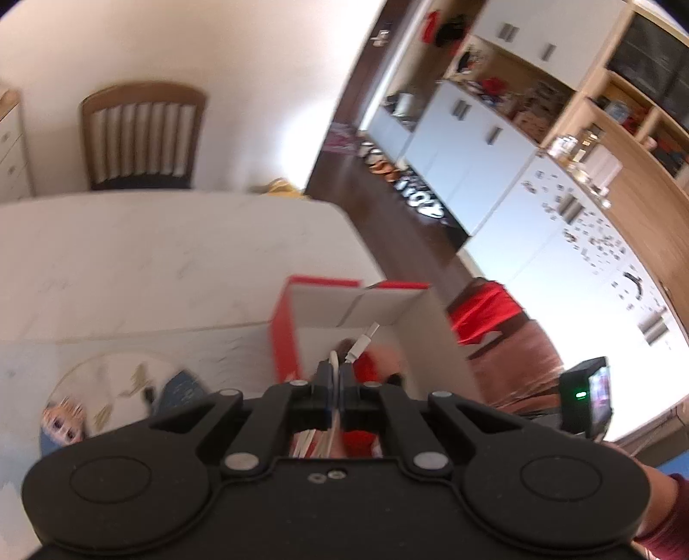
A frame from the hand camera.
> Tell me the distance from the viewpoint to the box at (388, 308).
~444 mm
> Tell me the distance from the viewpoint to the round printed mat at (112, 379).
~292 mm
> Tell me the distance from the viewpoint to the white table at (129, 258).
~394 mm
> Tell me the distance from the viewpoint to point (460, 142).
~1926 mm
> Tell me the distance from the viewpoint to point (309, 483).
~55 mm
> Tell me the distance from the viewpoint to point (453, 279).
~1942 mm
